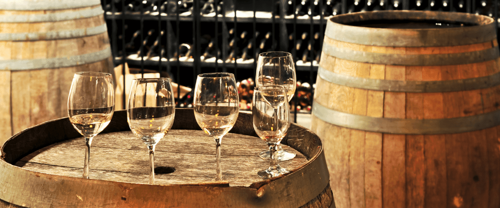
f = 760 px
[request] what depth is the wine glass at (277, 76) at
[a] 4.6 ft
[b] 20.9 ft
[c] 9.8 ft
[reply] [a]
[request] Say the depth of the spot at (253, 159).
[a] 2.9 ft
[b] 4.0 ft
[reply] [b]
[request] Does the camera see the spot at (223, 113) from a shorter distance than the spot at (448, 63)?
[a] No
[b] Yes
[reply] [b]
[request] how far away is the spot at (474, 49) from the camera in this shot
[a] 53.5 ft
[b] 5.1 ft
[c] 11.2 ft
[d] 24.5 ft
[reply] [b]
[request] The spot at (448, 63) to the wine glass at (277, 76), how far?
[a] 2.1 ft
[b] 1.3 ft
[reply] [b]
